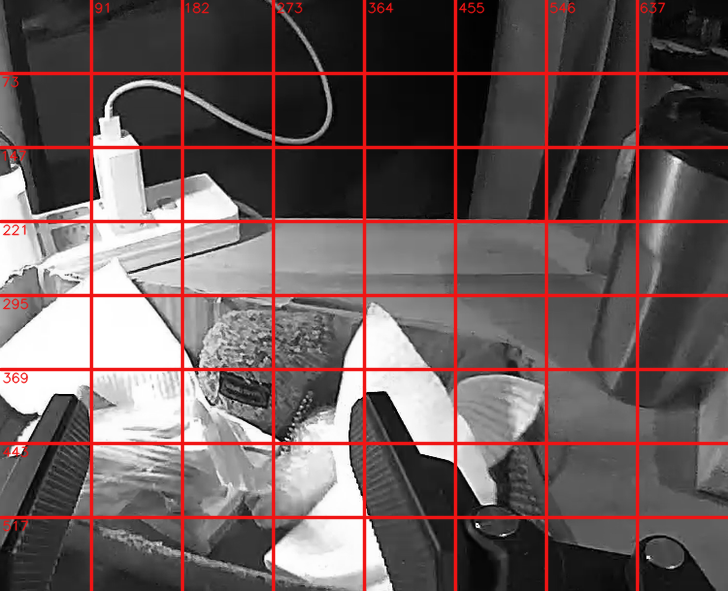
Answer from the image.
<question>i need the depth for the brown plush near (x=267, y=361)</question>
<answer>Around 25.4 centimetres.</answer>
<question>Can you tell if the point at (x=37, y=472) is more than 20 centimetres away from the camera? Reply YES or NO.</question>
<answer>NO.</answer>
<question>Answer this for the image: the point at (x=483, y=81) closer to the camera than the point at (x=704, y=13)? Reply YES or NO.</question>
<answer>YES.</answer>
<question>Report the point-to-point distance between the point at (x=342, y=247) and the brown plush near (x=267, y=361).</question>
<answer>Around 20.0 centimetres.</answer>
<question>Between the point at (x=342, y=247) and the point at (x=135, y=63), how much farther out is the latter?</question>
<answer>Around 20.0 centimetres.</answer>
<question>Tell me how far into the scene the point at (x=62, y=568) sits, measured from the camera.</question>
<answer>Around 22.2 centimetres.</answer>
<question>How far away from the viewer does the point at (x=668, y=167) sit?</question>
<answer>Around 25.8 centimetres.</answer>
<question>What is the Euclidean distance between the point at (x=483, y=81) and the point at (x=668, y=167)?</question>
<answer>Around 75.8 centimetres.</answer>
